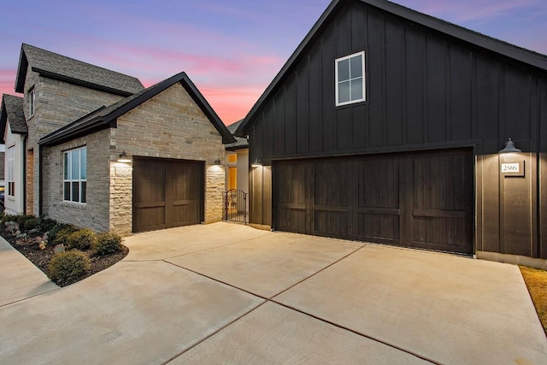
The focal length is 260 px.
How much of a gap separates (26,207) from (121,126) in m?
9.39

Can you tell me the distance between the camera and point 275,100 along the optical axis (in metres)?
8.71

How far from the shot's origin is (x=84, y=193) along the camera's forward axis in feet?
29.8

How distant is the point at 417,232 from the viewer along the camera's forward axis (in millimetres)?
6332

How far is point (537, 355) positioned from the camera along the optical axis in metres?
2.43

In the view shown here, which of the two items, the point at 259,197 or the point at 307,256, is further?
the point at 259,197

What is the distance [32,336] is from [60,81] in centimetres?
1283

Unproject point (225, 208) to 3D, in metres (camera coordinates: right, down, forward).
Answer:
(-2.24, 1.19, 11.88)

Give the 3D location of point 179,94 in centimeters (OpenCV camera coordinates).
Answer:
(-354, -333, 968)

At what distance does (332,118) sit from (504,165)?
403 cm

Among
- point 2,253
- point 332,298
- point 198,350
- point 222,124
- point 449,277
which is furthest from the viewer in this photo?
point 222,124

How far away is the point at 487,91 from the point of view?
5.43 m

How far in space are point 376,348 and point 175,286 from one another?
3028 mm

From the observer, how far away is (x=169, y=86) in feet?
30.3

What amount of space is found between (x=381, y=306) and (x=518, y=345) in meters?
1.32

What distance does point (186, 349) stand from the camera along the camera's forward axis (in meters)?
2.55

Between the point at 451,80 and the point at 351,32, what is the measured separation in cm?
303

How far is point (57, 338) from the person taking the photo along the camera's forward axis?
2771mm

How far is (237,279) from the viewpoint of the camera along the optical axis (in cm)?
437

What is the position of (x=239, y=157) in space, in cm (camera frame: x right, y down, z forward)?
(-184, -135, 1391)

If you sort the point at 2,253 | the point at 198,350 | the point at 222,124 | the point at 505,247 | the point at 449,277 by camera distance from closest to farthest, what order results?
1. the point at 198,350
2. the point at 449,277
3. the point at 505,247
4. the point at 2,253
5. the point at 222,124

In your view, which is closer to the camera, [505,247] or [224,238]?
[505,247]

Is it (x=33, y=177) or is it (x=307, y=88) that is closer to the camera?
(x=307, y=88)
